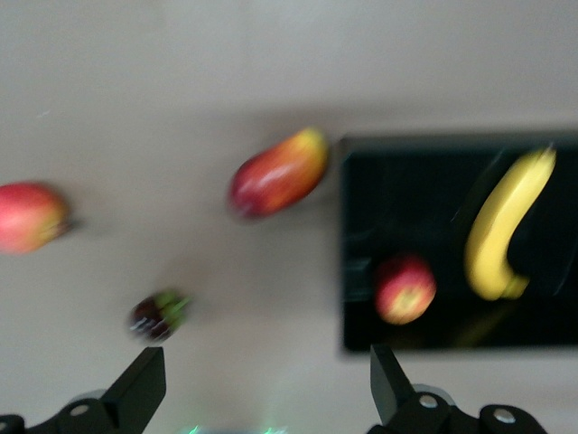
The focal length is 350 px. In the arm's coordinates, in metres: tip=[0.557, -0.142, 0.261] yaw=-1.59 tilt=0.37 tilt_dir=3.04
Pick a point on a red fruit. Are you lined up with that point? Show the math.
Red fruit: at (32, 215)
Where the gripper would land: (287, 188)
Error right in the image: about -0.278 m
Error up in the image: about -0.028 m
Image right, in the arm's axes = (cos(yaw), sin(yaw)) = (cos(-1.59), sin(-1.59)) = (-0.019, -1.000)
Image up, in the arm's axes = (-sin(yaw), cos(yaw)) = (1.000, -0.019)
Move = error right * image right + error up * image up = -0.278 * (-0.019, -1.000) + (-0.028) * (1.000, -0.019) = (-0.023, 0.279) m
Goal = tip + move = (0.557, -0.142) + (-0.023, 0.279) = (0.534, 0.137) m
Distance to move = sqrt((-0.023)^2 + 0.279^2) = 0.280 m
Lined up (within 0.02 m)? 0.280 >= 0.02, so no
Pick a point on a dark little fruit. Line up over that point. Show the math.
Dark little fruit: at (158, 313)
Where the gripper would land: (287, 188)
Error right in the image: about -0.167 m
Error up in the image: about -0.168 m
Image right, in the arm's axes = (cos(yaw), sin(yaw)) = (cos(-1.59), sin(-1.59)) = (-0.019, -1.000)
Image up, in the arm's axes = (-sin(yaw), cos(yaw)) = (1.000, -0.019)
Move = error right * image right + error up * image up = -0.167 * (-0.019, -1.000) + (-0.168) * (1.000, -0.019) = (-0.165, 0.170) m
Goal = tip + move = (0.557, -0.142) + (-0.165, 0.170) = (0.392, 0.028) m
Distance to move = sqrt((-0.165)^2 + 0.170^2) = 0.237 m
Already lined up (within 0.02 m)? 0.237 >= 0.02, so no
